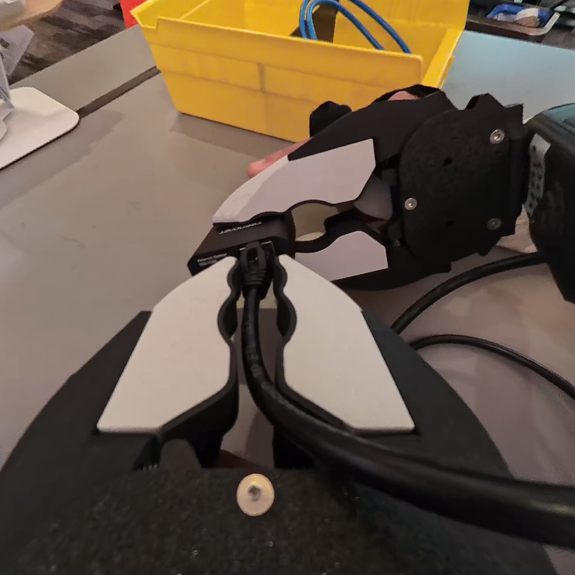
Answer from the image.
Depth-wise, which is further back, the switch near (243, 239) or the yellow bin near (298, 50)? The yellow bin lies farther out.
Depth-wise, which is further back, the spot at (563, 528) or the bench near (55, 234)? The bench near (55, 234) lies farther out.
Depth-wise, which is further back, the spot at (523, 428) or the spot at (33, 251)? The spot at (33, 251) lies farther out.
